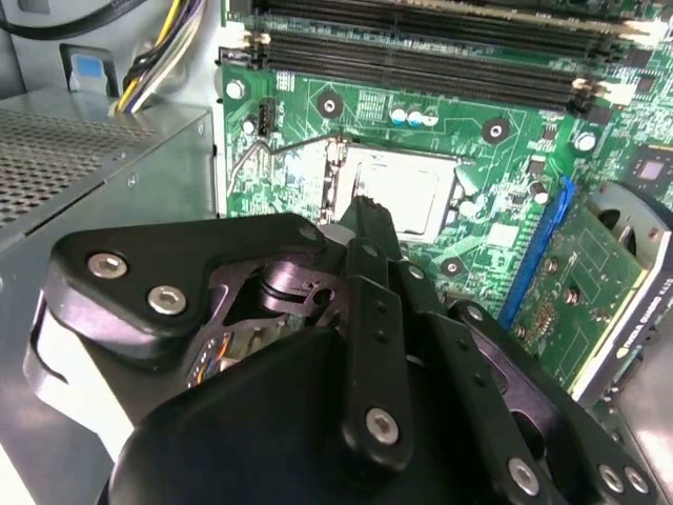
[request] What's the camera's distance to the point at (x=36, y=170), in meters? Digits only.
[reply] 0.132
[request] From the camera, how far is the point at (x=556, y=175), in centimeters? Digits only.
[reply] 19.2
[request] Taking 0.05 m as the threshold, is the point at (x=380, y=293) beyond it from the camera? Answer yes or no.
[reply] Yes.
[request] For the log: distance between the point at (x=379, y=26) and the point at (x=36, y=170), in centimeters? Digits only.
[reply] 13.4
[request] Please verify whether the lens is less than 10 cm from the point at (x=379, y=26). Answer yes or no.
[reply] No.
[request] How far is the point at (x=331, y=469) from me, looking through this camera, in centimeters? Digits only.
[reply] 6.1
